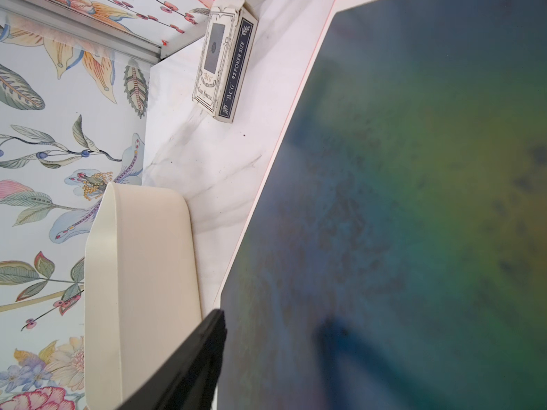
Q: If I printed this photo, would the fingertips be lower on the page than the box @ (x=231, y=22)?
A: Yes.
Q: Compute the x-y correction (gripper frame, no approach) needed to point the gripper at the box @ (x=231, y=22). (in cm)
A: You'd move 6.5 cm left and 12.2 cm up.
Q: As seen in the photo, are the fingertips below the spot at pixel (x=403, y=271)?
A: Yes.
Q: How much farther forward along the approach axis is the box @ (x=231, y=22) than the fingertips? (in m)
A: About 0.182 m along the axis.
